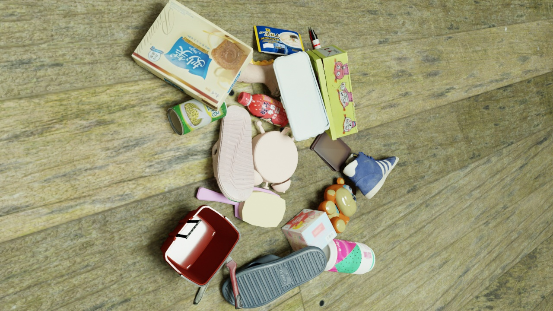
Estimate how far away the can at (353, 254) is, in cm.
111.2
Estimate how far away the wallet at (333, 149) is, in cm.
114.2
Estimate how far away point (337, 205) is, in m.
1.050
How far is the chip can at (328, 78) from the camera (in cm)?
111.2
